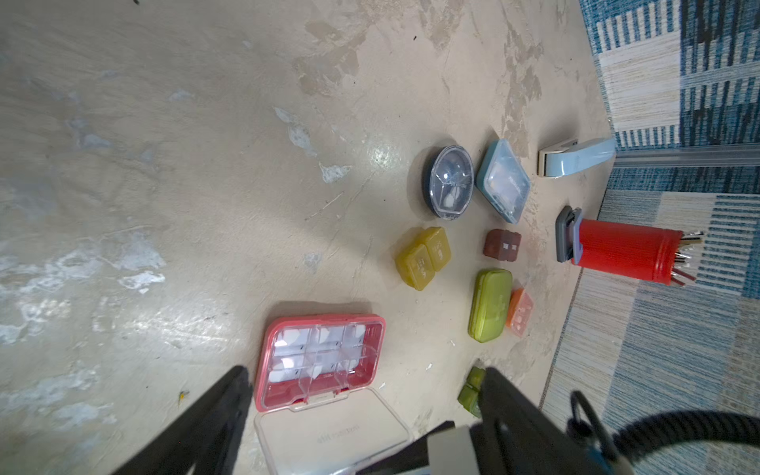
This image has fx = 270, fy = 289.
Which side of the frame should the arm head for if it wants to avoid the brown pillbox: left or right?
left
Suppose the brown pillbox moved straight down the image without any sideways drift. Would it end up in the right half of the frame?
yes
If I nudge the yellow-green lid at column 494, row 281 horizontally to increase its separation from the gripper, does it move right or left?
right
